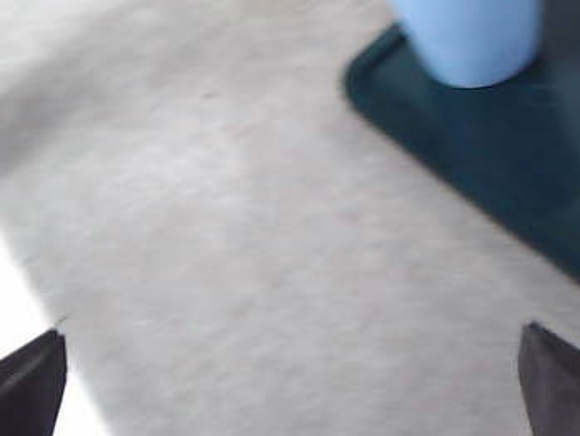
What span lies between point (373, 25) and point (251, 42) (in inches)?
3.07

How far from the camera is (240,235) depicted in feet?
1.242

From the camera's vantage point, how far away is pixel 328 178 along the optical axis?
37.7cm

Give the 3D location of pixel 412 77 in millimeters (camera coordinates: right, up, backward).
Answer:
(64, 73, -387)

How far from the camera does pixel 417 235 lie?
1.120 feet

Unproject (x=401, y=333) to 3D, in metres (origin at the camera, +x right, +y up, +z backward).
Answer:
(0.047, -0.049, -0.320)

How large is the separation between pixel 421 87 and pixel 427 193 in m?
0.064

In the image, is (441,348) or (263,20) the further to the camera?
(263,20)

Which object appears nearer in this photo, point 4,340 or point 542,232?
point 542,232

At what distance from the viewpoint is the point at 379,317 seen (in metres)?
0.327

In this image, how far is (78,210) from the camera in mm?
431

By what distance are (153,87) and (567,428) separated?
1.303ft

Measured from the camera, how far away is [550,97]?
0.350 metres

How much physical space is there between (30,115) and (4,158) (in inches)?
1.38

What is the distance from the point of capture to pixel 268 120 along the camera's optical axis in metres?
0.414

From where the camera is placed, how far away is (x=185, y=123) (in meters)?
0.438

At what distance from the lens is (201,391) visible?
340 mm

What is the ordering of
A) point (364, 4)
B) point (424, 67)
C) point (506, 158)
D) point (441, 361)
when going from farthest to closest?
point (364, 4), point (424, 67), point (506, 158), point (441, 361)

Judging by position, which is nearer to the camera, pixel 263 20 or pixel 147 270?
pixel 147 270

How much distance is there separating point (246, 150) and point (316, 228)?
7.1cm

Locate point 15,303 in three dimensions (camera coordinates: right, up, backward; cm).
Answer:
(-14.8, -4.6, -40.9)

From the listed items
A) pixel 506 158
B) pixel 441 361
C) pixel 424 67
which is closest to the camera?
pixel 441 361

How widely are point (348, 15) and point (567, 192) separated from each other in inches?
7.03
